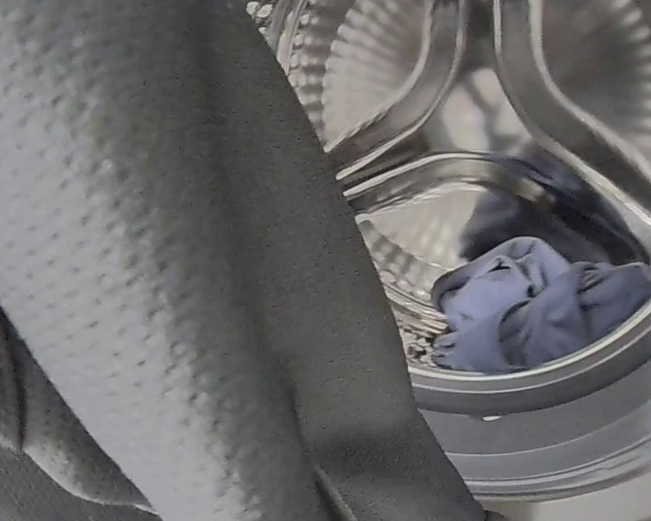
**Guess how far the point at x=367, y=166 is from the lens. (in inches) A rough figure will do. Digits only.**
19

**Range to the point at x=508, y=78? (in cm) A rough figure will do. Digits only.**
37

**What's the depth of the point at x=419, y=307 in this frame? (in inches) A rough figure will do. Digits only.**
20

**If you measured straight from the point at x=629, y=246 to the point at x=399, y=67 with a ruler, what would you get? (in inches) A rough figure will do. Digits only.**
12

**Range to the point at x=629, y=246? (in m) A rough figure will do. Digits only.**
0.39

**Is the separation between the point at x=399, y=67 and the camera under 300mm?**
No.

